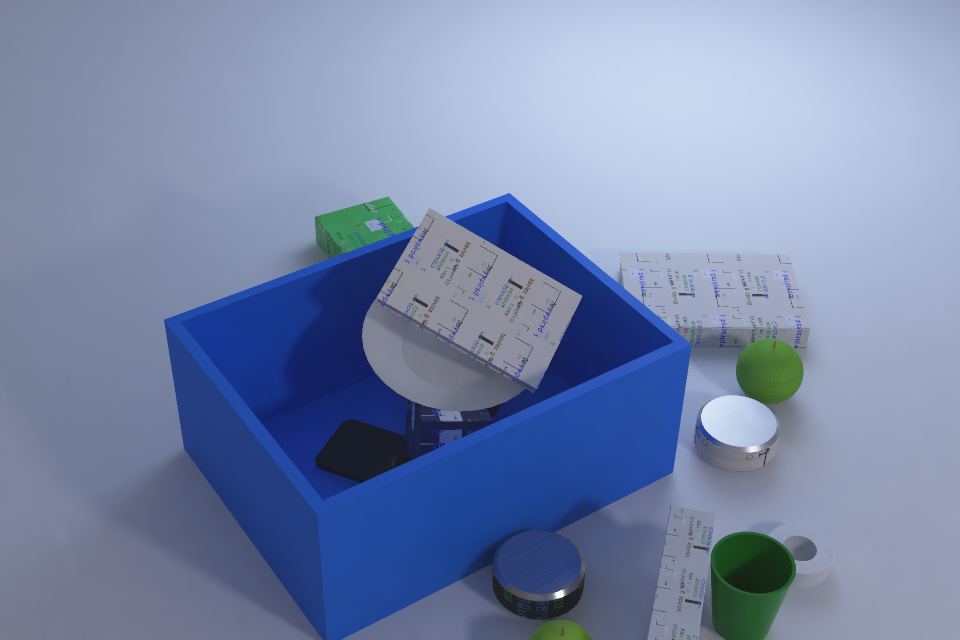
viewer distance to the can seen at <736, 433>: 1.44 metres
depth to the spot at <365, 607>: 1.27 metres
estimated depth of the book seen at <720, 296>: 1.63 metres
viewer distance to the spot at <930, 472>: 1.45 metres
